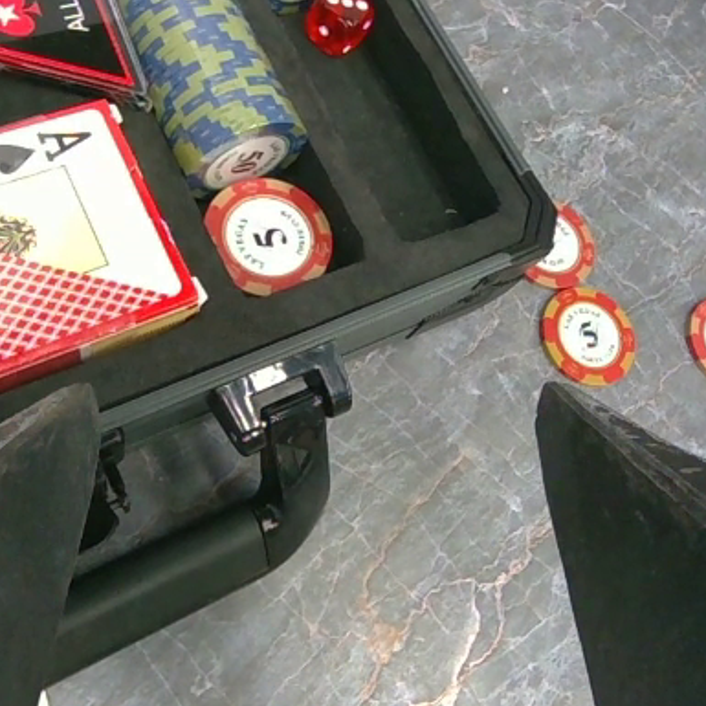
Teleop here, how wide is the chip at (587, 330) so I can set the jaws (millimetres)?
I'd say 40 millimetres.
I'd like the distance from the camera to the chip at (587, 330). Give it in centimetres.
The camera is 30.7 centimetres from the chip at (587, 330).
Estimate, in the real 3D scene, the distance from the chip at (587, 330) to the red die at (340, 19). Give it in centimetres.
~14.9 centimetres
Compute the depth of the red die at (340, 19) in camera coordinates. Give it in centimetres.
It's roughly 27.2 centimetres from the lens.
